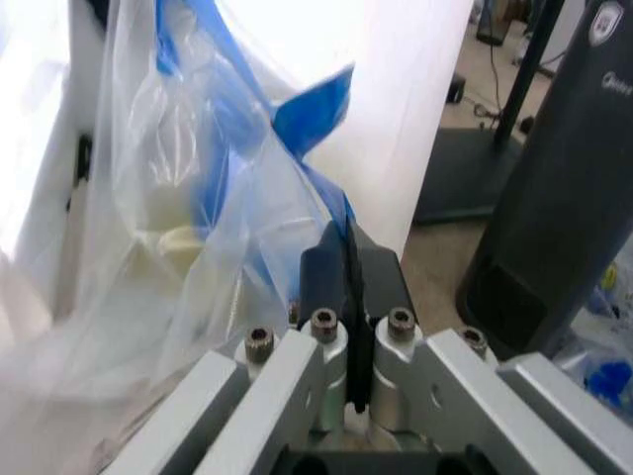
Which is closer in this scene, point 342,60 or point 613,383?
point 342,60

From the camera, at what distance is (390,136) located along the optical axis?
521 millimetres

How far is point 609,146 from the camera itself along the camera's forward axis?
515 mm

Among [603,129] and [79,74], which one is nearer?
[79,74]

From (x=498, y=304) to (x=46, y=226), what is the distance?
2.578ft

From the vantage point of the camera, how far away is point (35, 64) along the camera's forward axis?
0.650ft

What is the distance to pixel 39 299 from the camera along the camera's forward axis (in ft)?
0.727

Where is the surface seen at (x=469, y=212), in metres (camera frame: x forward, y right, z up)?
(0.992, 0.476, 0.064)

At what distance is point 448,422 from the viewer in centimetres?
7.3

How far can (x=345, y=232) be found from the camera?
136 mm

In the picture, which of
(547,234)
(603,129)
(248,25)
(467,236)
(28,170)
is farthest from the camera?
(467,236)

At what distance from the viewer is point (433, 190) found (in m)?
1.029

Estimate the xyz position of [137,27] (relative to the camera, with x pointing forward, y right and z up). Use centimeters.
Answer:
(23.9, -13.4, 12.0)

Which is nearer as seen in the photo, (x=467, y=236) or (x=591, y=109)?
(x=591, y=109)

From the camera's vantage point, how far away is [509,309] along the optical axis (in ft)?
2.305

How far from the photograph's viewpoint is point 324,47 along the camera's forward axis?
0.372 m

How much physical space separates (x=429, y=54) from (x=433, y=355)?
0.501 meters

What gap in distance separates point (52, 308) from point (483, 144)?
1.343 m

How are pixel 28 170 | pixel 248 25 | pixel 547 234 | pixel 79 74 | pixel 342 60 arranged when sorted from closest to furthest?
pixel 28 170, pixel 79 74, pixel 248 25, pixel 342 60, pixel 547 234

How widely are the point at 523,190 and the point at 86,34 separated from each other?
0.712 m

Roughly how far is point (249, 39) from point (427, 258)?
2.514 ft

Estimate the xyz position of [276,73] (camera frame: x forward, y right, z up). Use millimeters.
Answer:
(330, -41, 128)

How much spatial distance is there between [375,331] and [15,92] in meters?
0.244
